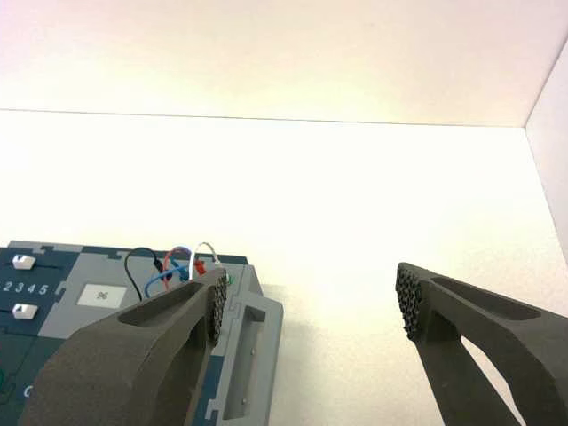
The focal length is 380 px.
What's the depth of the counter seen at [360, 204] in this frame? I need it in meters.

0.541 m

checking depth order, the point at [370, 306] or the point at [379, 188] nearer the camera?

The point at [370, 306]

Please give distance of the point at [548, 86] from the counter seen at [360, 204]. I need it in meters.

0.314 m

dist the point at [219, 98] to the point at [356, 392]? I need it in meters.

0.513 m

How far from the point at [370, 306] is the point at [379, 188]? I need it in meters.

0.187 m

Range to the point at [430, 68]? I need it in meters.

0.554 m

